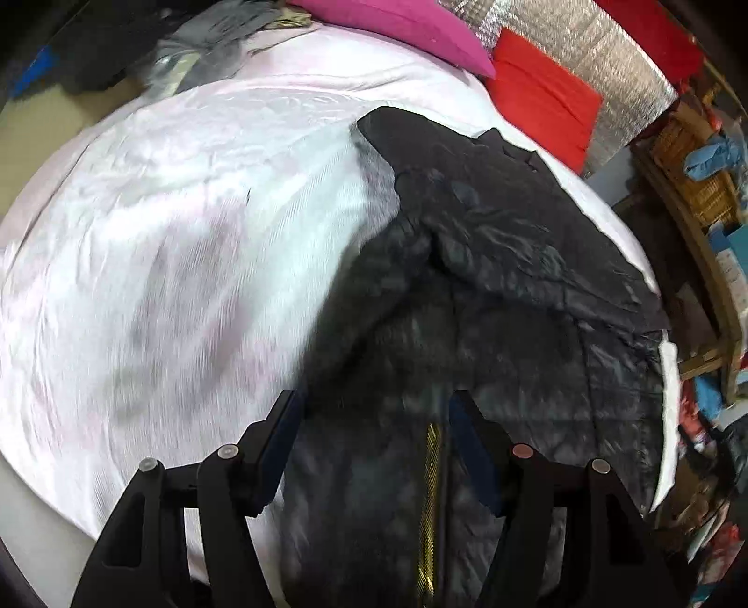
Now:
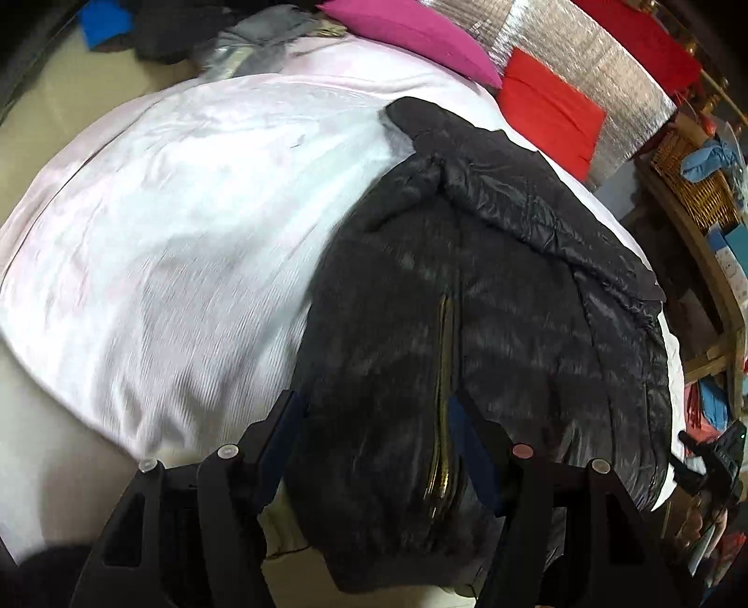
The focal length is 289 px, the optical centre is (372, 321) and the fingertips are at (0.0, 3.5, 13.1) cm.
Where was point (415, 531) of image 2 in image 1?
out of view
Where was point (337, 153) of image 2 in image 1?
[298, 205]
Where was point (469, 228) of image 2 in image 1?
[466, 301]
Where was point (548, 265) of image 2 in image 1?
[552, 322]
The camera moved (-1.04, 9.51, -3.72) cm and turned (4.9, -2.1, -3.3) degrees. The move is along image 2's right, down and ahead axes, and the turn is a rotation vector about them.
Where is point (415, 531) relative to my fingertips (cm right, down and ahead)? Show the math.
Same point in image 1: out of view, so can't triangulate
Depth: about 12.4 cm
Right of the camera: about 2.3 cm
Down from the camera: about 11.3 cm
From the fingertips = (right, down, depth) - fingertips = (2.3, 11.3, 12.4) - (0.0, 3.5, 13.1) = (2.3, 7.8, -0.7) cm
Is that point where the fingertips would close? no
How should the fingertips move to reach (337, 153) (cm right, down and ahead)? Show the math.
Same point in image 1: (298, 205)
Lens distortion: too large to triangulate
Depth: about 24.2 cm
Right of the camera: about -3.4 cm
Down from the camera: about -16.1 cm
From the fingertips = (right, down, depth) - fingertips = (-3.4, -16.1, 24.2) - (0.0, 3.5, 13.1) = (-3.4, -19.6, 11.1) cm
Is that point where the fingertips would close? no
